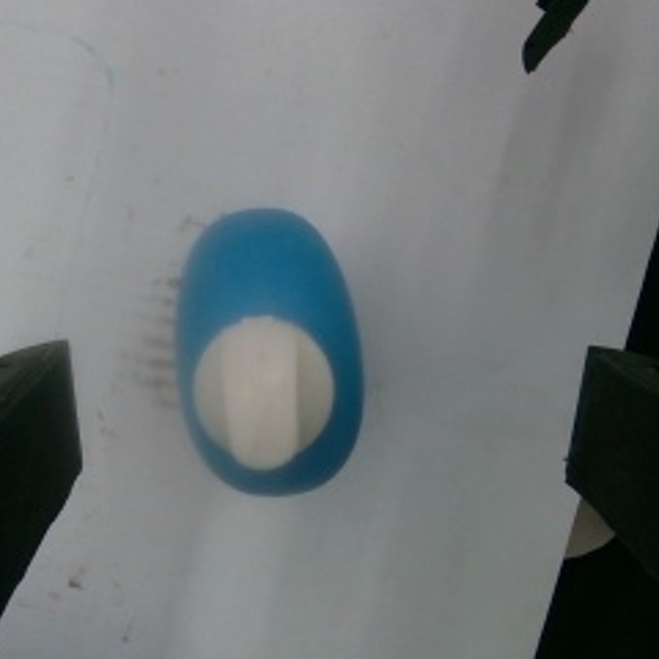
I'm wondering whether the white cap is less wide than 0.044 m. Yep.
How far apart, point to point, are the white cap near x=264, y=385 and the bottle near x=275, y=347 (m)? 0.009
